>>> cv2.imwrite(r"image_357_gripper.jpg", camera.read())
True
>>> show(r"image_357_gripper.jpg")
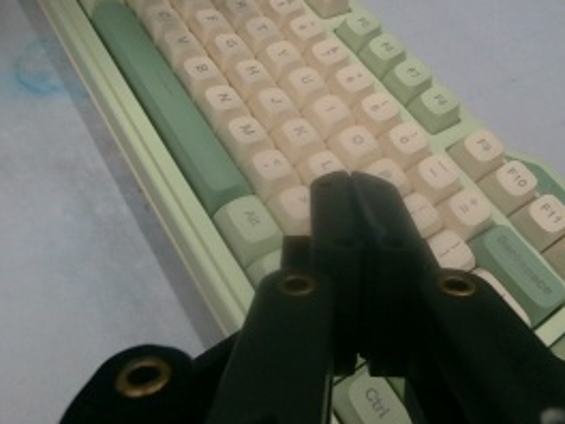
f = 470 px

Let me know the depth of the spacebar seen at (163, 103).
18.4 centimetres

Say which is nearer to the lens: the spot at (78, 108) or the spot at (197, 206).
the spot at (197, 206)

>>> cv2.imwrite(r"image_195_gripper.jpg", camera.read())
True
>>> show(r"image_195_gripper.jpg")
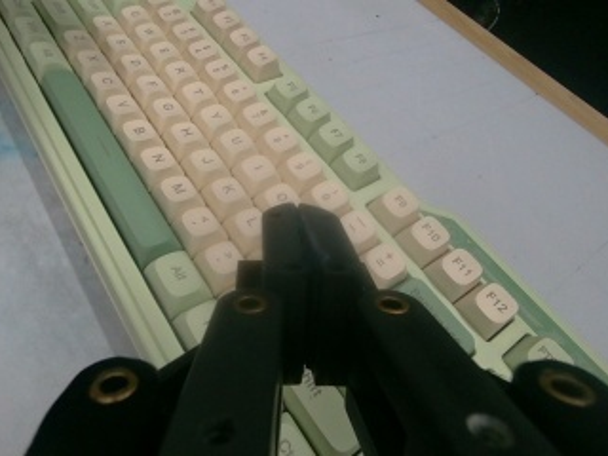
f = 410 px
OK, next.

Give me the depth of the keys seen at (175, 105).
19.7 centimetres

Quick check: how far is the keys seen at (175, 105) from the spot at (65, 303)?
10.4 centimetres

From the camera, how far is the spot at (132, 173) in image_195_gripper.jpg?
16.9 centimetres

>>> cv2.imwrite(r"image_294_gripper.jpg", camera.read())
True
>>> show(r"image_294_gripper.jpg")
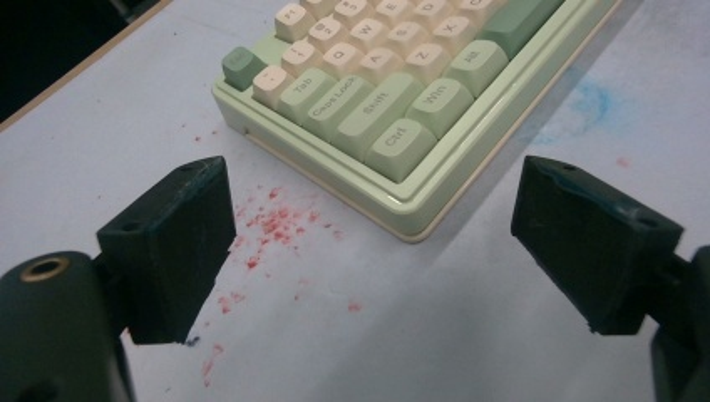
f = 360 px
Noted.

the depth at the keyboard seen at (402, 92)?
14.2 centimetres

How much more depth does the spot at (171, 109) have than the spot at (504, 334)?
14.4 centimetres

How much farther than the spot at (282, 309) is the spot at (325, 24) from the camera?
3.8 centimetres

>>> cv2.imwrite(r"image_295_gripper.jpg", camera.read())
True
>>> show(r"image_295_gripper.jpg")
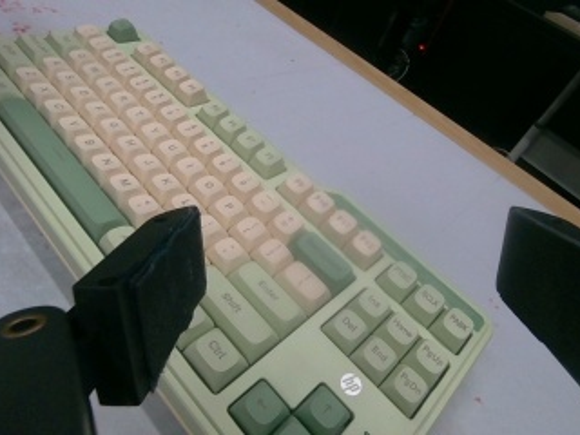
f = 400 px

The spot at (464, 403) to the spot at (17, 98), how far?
31.5 centimetres

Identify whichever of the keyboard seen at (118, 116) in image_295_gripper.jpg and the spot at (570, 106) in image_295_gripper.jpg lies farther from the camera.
the spot at (570, 106) in image_295_gripper.jpg

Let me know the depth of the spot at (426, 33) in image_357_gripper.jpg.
29.8 centimetres

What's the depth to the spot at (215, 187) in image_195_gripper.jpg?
17.5 centimetres

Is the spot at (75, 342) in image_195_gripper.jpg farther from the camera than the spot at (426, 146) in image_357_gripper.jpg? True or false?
false

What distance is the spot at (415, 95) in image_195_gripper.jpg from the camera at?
32.5 centimetres

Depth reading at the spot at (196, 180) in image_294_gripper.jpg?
8.6 centimetres

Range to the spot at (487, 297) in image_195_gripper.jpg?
17.2 centimetres

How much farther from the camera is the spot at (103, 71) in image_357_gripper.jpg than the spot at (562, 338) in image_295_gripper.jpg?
12.3 centimetres

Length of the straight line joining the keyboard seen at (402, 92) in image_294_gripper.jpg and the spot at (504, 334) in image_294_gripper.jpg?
9.3 centimetres

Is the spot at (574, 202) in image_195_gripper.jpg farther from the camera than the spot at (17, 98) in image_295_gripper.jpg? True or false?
true

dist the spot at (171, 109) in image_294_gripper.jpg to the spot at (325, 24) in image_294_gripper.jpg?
14.1 centimetres

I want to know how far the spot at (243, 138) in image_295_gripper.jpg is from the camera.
26.3 centimetres

